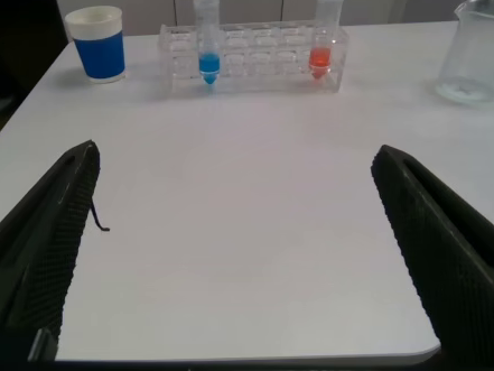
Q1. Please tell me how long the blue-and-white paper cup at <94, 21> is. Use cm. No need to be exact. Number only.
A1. 11

